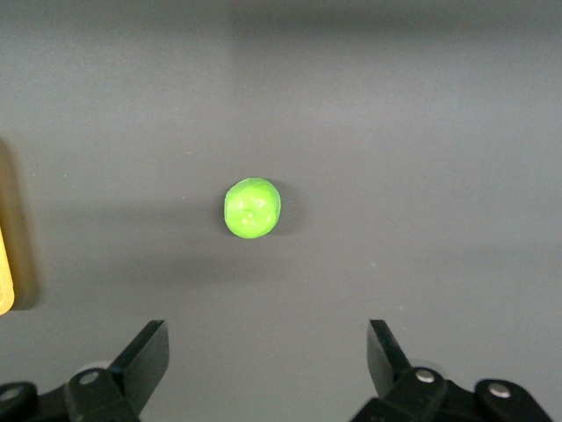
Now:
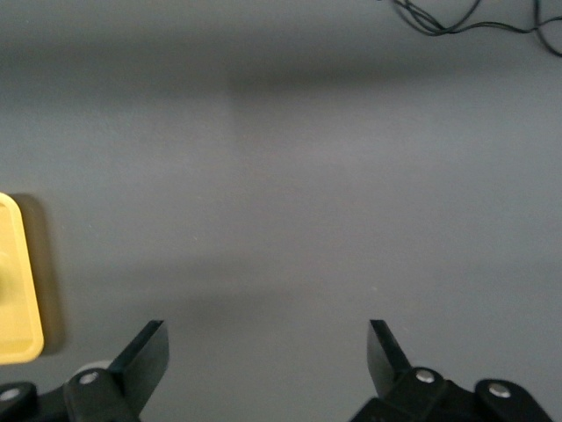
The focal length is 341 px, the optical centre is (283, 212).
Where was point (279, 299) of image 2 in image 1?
[271, 269]
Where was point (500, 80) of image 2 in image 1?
[543, 43]
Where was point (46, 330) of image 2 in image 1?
[17, 284]
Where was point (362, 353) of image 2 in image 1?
[352, 329]
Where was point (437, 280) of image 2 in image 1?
[440, 260]
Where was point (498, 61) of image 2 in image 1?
[546, 19]
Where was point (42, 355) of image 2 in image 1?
[13, 310]
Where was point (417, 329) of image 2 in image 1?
[412, 308]
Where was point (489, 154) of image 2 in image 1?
[516, 129]
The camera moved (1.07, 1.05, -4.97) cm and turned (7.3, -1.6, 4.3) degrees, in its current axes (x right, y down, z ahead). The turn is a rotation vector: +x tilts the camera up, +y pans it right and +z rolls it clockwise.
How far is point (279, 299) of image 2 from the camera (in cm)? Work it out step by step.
Match in image 1: (271, 269)
Lens distortion: small
Without the rotation = (271, 269) rotated by (-7.3, 1.6, -4.3) degrees = (286, 315)
Shift in y = 315 - 299 = 16 px
Pixels from centre = 315 - 212 = 103 px
Depth = (focal length * move down - pixels from centre * move ahead) / shift = (341 * 1.05 - 103 * (-4.97)) / 16 = (358.05 - (-511.91)) / 16 = 869.96 / 16 = 54.4 cm
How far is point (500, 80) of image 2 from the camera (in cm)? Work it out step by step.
Match in image 1: (543, 43)
Lens distortion: small
Without the rotation = (543, 43) rotated by (-7.3, 1.6, -4.3) degrees = (532, 73)
Shift in x = 532 - 500 = 32 px
Pixels from centre = 532 - 283 = 249 px
Depth = (focal length * move right - pixels from centre * move ahead) / shift = (341 * 1.07 - 249 * (-4.97)) / 32 = (364.87 - (-1237.53)) / 32 = 1602.4 / 32 = 50.1 cm
